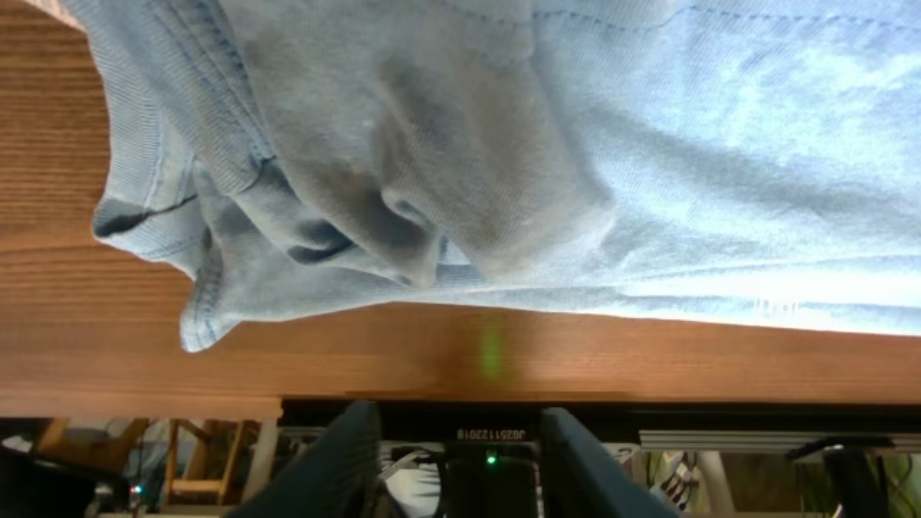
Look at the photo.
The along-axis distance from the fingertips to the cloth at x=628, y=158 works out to 0.05 m.
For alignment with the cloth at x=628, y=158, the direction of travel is right.
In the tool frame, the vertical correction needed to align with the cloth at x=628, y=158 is 0.04 m up.
